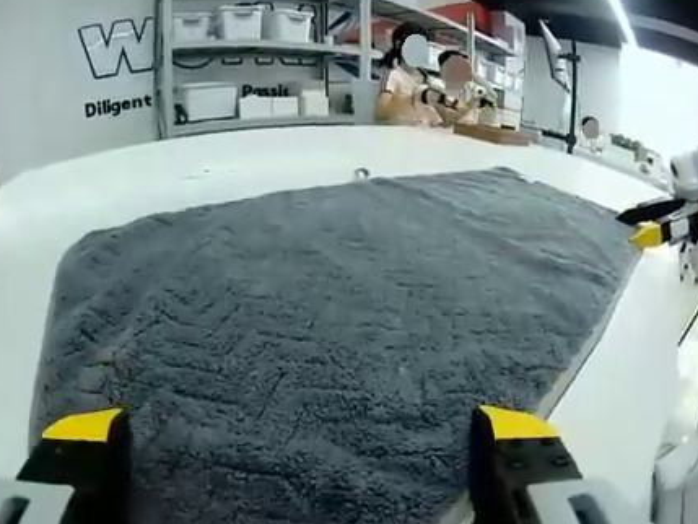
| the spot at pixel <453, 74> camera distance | 1.80 metres. |
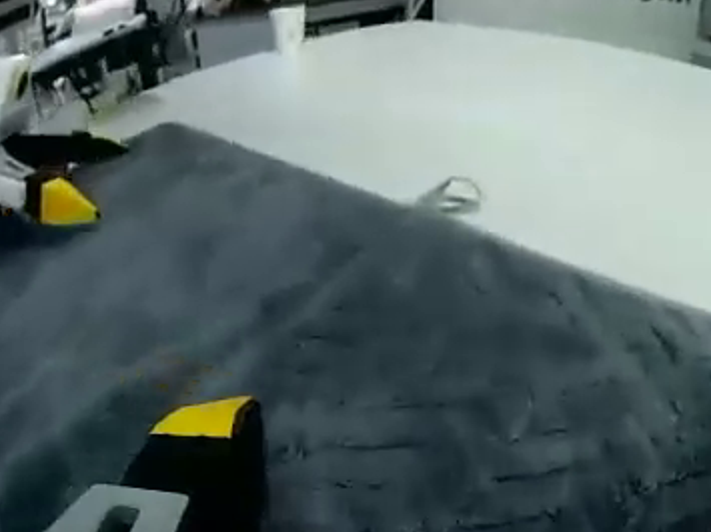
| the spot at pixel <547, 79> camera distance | 0.45 metres. |
